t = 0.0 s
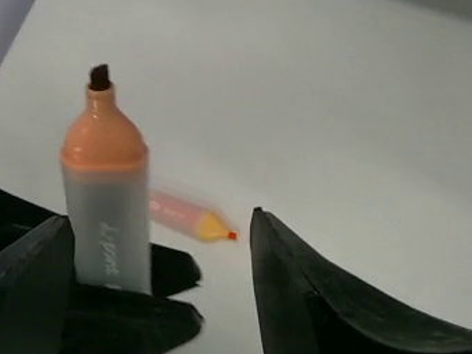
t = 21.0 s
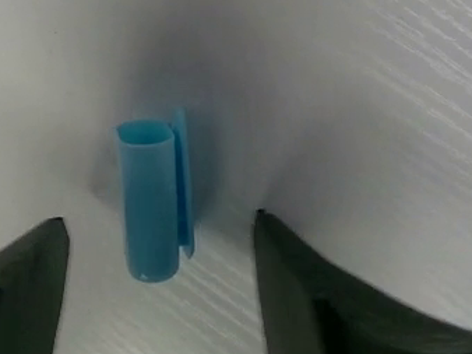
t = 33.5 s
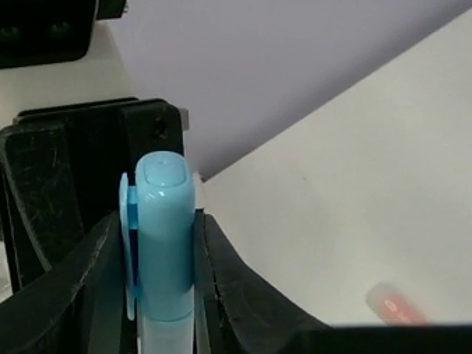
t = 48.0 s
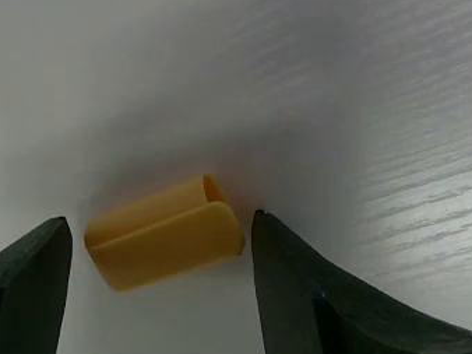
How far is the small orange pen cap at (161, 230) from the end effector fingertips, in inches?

0.3

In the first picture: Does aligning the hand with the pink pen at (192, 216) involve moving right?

Yes.

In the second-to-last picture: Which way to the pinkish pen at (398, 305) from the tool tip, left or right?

right

